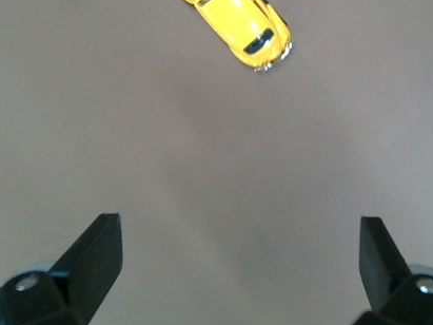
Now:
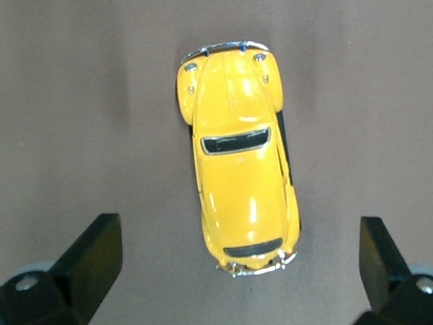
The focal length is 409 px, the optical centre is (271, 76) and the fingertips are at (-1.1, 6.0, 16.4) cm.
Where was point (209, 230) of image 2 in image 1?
[231, 46]
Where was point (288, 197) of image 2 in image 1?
[262, 6]
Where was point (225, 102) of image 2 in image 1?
out of view
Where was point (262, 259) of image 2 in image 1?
[271, 46]
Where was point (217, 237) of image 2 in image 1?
[237, 47]
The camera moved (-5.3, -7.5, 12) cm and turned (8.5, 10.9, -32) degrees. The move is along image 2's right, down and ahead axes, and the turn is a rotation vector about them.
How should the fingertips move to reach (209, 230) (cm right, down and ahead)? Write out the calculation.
Same point in image 1: (231, 46)
Lens distortion: small
Corrected for the turn = (231, 46) rotated by (-8.5, -10.9, 32) degrees = (160, 65)
Disparity in y = 65 − 230 = -165 px
Pixels from centre = 65 − 76 = -11 px
Depth = (focal length × move down − pixels from centre × move ahead) / disparity = (409 × (-7.5) − (-11) × 12) / (-165) = (-3067.5 − (-132)) / (-165) = -2935.5 / (-165) = 17.8 cm
Right of the camera = (x − centre x) × depth / focal length = (209 − 271) × 17.8 / 409 = -2.7 cm
Down from the camera = (y − centre y) × depth / focal length = (230 − 76) × 17.8 / 409 = 6.7 cm
Offset = (right, down, depth) − fingertips = (-2.7, 6.7, 17.8) − (-1.1, 6.0, 16.4) = (-1.6, 0.7, 1.4) cm
Would closing now pinch that exact spot? maybe
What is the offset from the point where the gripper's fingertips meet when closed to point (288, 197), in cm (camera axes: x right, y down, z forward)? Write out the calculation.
Same point in image 1: (262, 6)
Lens distortion: small
Corrected for the turn = (262, 6) rotated by (-8.5, -10.9, 32) degrees = (210, 48)
Disparity in y = 48 − 197 = -149 px
Pixels from centre = 48 − 76 = -28 px
Depth = (focal length × move down − pixels from centre × move ahead) / disparity = (409 × (-7.5) − (-28) × 12) / (-149) = (-3067.5 − (-336)) / (-149) = -2731.5 / (-149) = 18.3 cm
Right of the camera = (x − centre x) × depth / focal length = (288 − 271) × 18.3 / 409 = 0.8 cm
Down from the camera = (y − centre y) × depth / focal length = (197 − 76) × 18.3 / 409 = 5.4 cm
Offset = (right, down, depth) − fingertips = (0.8, 5.4, 18.3) − (-1.1, 6.0, 16.4) = (1.9, -0.6, 1.9) cm
Would closing now pinch that exact spot? no
